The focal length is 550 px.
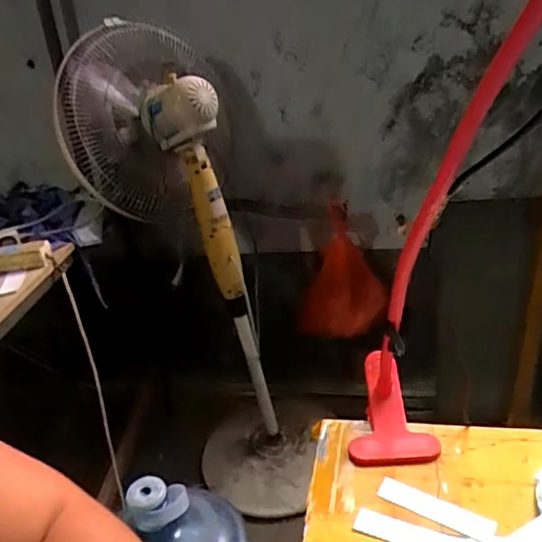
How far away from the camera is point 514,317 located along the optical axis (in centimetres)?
158.4

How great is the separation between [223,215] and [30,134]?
2.221ft

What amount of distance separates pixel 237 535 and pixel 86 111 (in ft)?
2.771

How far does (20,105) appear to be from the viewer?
4.742 ft

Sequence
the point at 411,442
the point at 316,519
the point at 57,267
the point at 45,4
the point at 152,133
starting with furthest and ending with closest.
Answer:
the point at 45,4
the point at 152,133
the point at 57,267
the point at 411,442
the point at 316,519

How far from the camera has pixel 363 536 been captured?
389 mm

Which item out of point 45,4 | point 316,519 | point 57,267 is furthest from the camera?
point 45,4

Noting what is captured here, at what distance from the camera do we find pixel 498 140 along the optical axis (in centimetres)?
118.9

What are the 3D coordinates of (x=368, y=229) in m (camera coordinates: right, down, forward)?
(0.244, -0.104, 1.367)

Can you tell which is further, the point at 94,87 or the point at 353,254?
the point at 353,254

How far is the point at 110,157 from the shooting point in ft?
3.651

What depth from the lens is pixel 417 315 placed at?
5.723 feet

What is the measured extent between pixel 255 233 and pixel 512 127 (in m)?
0.665

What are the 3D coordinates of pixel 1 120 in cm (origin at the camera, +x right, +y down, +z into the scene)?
(-72.8, -40.8, 147.6)

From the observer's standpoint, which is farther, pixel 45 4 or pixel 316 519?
pixel 45 4

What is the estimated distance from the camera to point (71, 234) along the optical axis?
1.062 m

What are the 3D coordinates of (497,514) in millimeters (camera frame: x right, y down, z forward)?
(162, 174, 391)

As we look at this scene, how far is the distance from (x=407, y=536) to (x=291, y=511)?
3.008ft

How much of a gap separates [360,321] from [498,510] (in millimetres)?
1048

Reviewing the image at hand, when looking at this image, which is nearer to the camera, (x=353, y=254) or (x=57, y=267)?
(x=57, y=267)

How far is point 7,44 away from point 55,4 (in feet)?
0.587

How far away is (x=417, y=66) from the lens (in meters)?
1.175

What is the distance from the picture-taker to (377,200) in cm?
143.4
